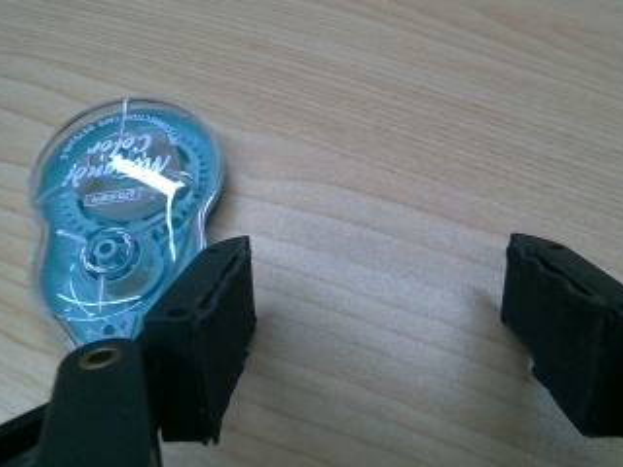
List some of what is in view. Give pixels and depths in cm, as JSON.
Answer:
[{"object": "dispenser", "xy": [119, 220], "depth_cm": 11.3}]

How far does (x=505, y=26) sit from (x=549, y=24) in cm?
1.9

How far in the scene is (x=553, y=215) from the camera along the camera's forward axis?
0.398 ft

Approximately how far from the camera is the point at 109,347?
0.206 ft

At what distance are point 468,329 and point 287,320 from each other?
4.7 cm

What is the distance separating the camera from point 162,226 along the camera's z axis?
11.3 centimetres

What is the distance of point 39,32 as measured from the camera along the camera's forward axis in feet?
0.578

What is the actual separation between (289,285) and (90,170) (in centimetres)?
6.3

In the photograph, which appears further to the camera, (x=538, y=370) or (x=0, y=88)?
(x=0, y=88)

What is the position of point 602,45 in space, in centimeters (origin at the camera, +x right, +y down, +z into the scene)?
(11.5, -7.4, 15.8)

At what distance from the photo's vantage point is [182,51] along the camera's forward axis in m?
0.166

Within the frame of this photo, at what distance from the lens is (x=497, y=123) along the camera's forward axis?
5.51 inches

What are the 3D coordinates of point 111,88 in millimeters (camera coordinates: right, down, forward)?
(-72, -52, 157)

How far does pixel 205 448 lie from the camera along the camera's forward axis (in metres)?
0.093

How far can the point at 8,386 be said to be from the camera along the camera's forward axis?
0.346 feet

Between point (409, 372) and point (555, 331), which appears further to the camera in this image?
point (409, 372)

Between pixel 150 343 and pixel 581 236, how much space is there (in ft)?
0.381
